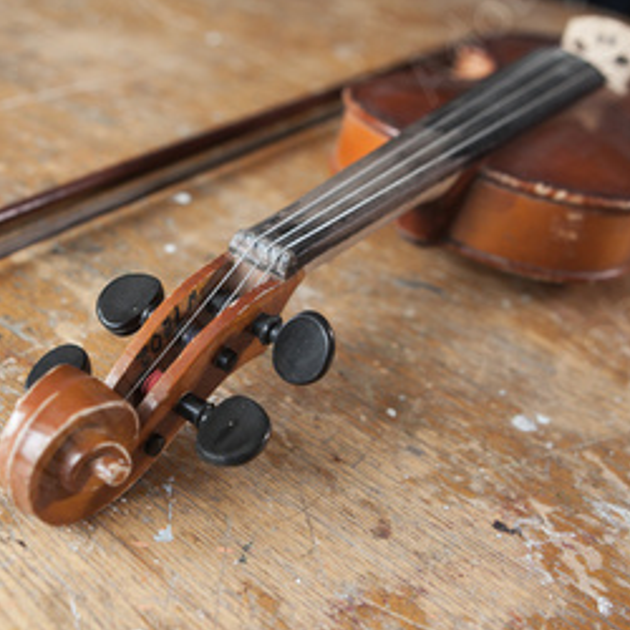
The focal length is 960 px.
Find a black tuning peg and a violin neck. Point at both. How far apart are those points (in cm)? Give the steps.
Black tuning peg: pixel (228, 429), depth ≈ 33.8 cm
Violin neck: pixel (417, 162), depth ≈ 44.3 cm
Offset across the image ≈ 14.8 cm
Depth offset = 44.3 − 33.8 = 10.5 cm
Straight-line distance = √(offset across the image² + depth offset²) = √(14.8² + 10.5²) = 18.1 cm
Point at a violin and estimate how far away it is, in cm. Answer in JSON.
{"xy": [422, 170], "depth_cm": 43.8}
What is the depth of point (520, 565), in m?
0.363
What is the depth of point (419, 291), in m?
0.488
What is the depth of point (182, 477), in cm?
37.2
